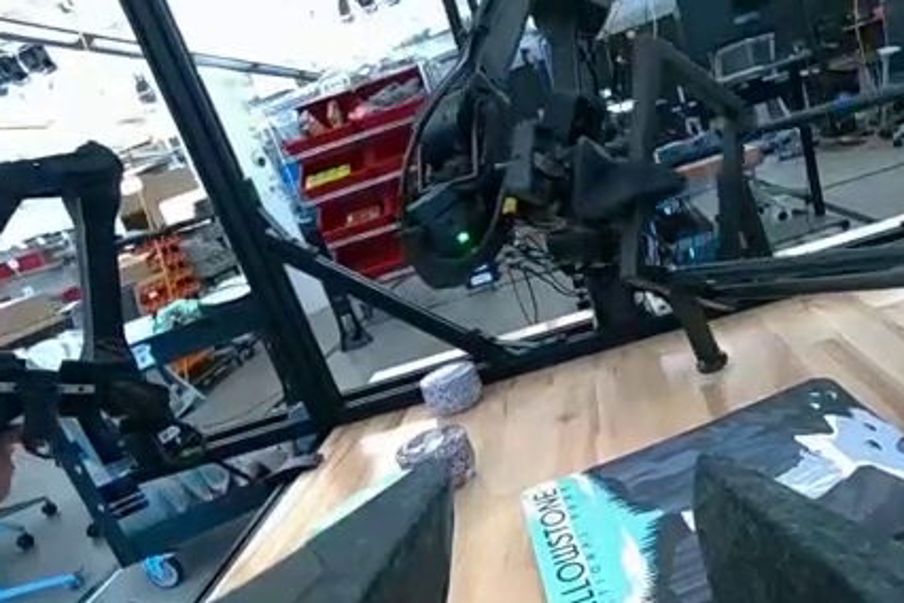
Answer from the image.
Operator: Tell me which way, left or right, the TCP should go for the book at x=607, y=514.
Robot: right
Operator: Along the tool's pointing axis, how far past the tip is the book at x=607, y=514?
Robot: 25.2 centimetres
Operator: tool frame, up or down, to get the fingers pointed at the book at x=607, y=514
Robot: down
